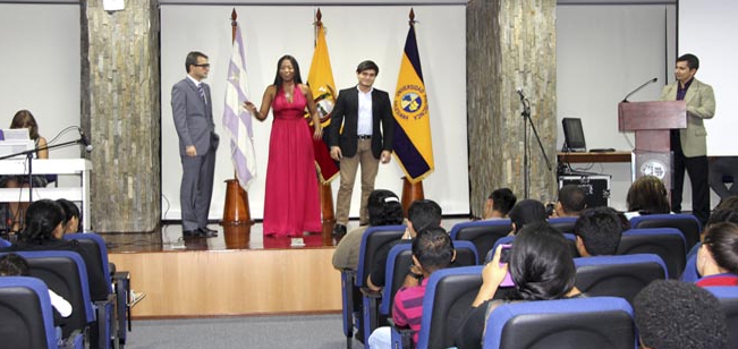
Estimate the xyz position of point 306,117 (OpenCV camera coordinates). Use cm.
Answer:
(-62, -57, 843)

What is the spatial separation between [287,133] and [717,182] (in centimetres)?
419

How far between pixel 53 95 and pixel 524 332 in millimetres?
8428

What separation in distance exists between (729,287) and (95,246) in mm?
2970

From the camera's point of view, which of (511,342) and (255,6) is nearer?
(511,342)

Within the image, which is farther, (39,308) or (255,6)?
(255,6)

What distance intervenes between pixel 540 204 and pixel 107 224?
5.38 m

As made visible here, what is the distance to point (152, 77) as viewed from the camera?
8.48 meters

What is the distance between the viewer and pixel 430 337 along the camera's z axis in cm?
284

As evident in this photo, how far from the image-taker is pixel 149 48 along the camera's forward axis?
27.2 ft

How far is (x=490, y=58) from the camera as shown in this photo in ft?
29.3

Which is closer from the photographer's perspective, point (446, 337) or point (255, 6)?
point (446, 337)

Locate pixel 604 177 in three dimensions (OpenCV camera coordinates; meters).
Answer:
(2.51, 0.03, 9.05)

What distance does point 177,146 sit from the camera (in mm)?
9431

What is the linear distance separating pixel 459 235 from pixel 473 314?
1838 millimetres

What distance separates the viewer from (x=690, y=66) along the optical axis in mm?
6618

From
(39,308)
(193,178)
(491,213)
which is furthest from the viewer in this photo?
(193,178)

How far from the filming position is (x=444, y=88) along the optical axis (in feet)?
32.3

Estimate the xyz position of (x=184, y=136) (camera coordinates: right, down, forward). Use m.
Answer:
(-1.55, -0.32, 7.11)

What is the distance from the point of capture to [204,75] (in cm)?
730

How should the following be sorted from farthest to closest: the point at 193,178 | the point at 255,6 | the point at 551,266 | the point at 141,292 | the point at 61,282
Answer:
1. the point at 255,6
2. the point at 193,178
3. the point at 141,292
4. the point at 61,282
5. the point at 551,266

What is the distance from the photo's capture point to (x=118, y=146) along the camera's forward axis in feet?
26.9

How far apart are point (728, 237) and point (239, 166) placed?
6.04 metres
